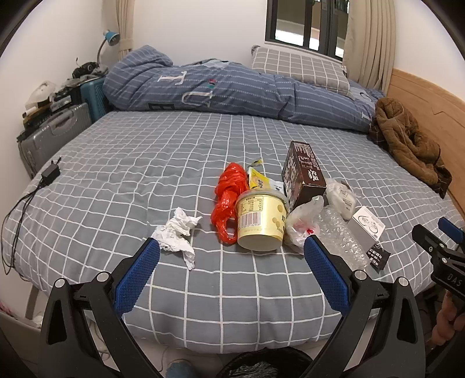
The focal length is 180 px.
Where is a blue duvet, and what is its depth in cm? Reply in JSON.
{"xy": [146, 80], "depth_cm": 76.0}
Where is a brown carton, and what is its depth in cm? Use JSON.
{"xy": [302, 176], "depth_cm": 27.5}
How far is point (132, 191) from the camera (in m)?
0.344
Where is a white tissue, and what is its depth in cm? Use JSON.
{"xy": [168, 234], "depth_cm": 24.5}
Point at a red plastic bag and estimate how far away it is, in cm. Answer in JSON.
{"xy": [233, 184], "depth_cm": 30.4}
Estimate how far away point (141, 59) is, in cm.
73.8
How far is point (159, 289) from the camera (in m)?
0.200
